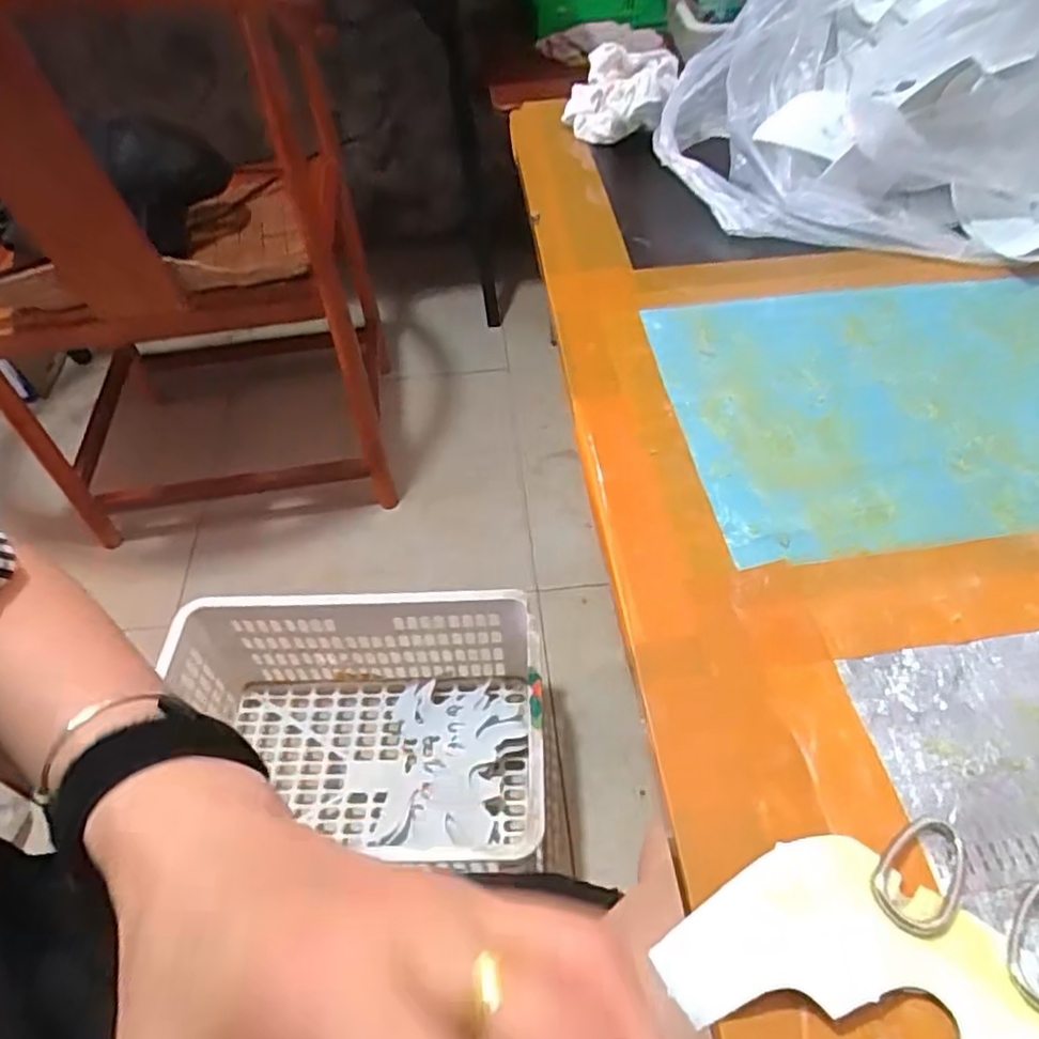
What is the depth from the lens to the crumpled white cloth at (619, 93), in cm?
52.6
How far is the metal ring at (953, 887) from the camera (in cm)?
19.4
